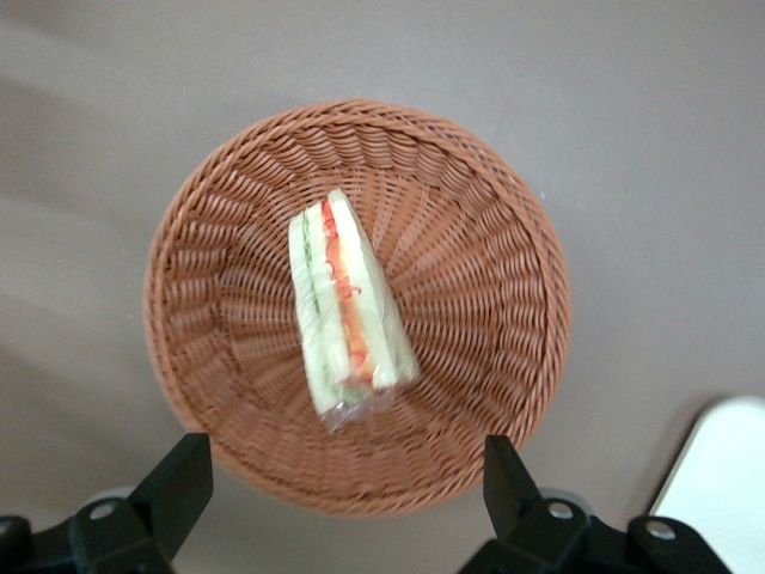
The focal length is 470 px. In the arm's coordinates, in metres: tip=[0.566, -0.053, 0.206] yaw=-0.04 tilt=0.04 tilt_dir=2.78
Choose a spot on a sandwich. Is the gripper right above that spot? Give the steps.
Sandwich: at (347, 311)
Going straight down, the gripper lands at: (368, 367)
Offset right in the image ≈ -0.014 m
Offset up in the image ≈ 0.025 m
Image right, in the arm's axes = (cos(yaw), sin(yaw)) = (cos(-0.04), sin(-0.04)) = (0.999, -0.040)
Image up, in the arm's axes = (-sin(yaw), cos(yaw)) = (0.040, 0.999)
Move = offset right × image right + offset up × image up = -0.014 × (0.999, -0.040) + 0.025 × (0.040, 0.999) = (-0.013, 0.026) m
Target = tip + move = (0.566, -0.053) + (-0.013, 0.026) = (0.553, -0.027) m
Length of the move = √((-0.013)² + 0.026²) = 0.029 m
Lined up (within 0.02 m)? 0.029 ≥ 0.02, so no
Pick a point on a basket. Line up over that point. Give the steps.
Basket: at (478, 251)
Going straight down, the gripper lands at: (368, 367)
Offset right in the image ≈ 0.075 m
Offset up in the image ≈ 0.053 m
Image right, in the arm's axes = (cos(yaw), sin(yaw)) = (cos(-0.04), sin(-0.04)) = (0.999, -0.040)
Image up, in the arm's axes = (-sin(yaw), cos(yaw)) = (0.040, 0.999)
Move = offset right × image right + offset up × image up = 0.075 × (0.999, -0.040) + 0.053 × (0.040, 0.999) = (0.077, 0.050) m
Target = tip + move = (0.566, -0.053) + (0.077, 0.050) = (0.643, -0.003) m
Length of the move = √(0.077² + 0.050²) = 0.092 m
Lined up before the move (within 0.02 m)? 0.092 ≥ 0.02, so no
